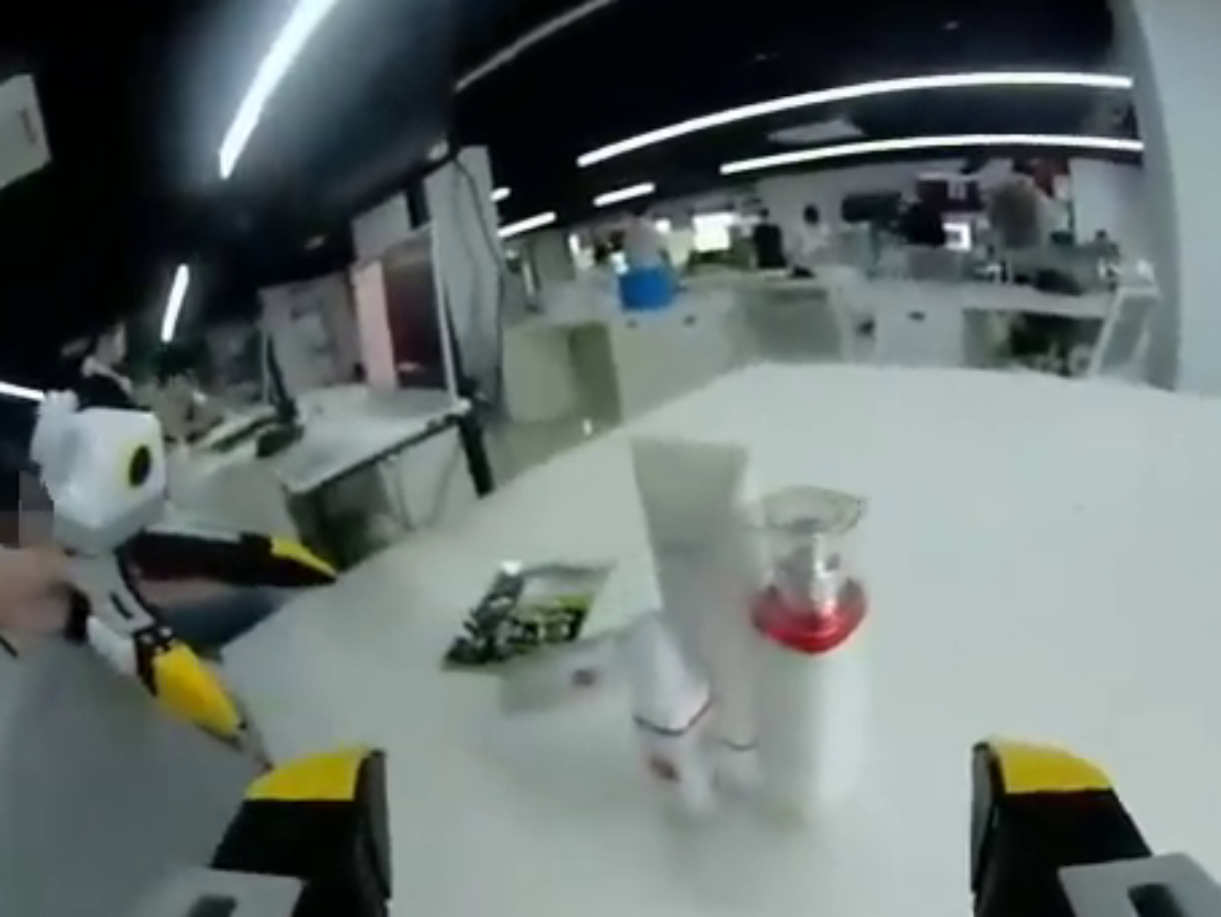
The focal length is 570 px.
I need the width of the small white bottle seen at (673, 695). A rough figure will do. 34 millimetres.
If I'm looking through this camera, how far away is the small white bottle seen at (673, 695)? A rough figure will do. 222 millimetres.
